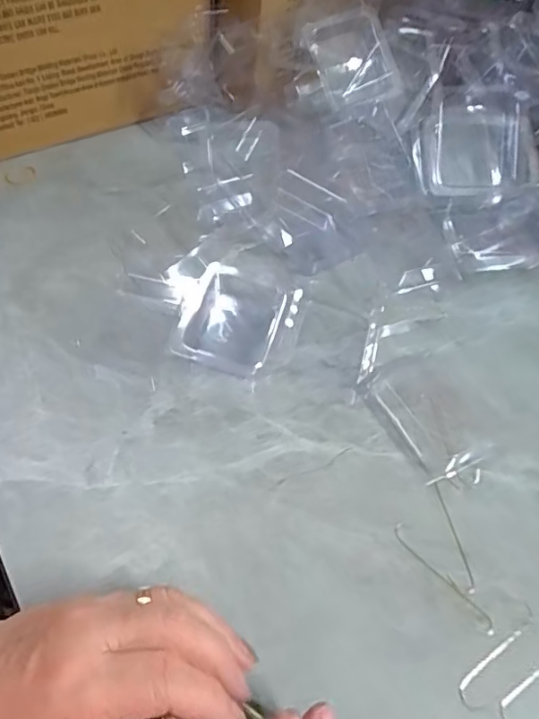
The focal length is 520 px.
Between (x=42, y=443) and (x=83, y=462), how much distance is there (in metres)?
0.032

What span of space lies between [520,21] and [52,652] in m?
0.600

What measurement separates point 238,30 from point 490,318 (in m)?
0.370

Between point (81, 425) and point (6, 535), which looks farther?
point (81, 425)

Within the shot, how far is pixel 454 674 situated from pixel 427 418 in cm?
14.1

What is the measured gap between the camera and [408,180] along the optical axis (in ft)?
1.571

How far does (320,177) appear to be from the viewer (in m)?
0.476

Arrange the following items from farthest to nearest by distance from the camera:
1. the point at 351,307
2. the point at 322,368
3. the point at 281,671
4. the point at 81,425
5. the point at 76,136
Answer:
the point at 76,136 → the point at 351,307 → the point at 322,368 → the point at 81,425 → the point at 281,671

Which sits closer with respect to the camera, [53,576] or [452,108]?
[53,576]

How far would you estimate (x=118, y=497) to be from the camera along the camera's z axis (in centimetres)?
33.2

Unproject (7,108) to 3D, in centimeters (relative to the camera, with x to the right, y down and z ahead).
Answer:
(-26.3, -25.1, 46.3)

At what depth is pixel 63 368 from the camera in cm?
37.5

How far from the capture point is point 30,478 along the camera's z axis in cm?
33.1

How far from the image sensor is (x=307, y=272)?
0.455m

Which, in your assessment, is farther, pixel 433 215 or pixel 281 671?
pixel 433 215

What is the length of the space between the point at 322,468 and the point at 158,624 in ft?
0.480

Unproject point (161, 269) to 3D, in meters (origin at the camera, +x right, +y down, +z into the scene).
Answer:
(-0.094, -0.080, 0.438)

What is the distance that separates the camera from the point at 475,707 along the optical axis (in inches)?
11.98

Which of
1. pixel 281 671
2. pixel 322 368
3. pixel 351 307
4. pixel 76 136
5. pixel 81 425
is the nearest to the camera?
pixel 281 671

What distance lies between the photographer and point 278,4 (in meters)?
0.488

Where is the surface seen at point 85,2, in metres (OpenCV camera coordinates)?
(-0.174, -0.338, 0.427)

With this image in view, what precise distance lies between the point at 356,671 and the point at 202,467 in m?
0.129

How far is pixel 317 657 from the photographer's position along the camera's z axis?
0.305 metres
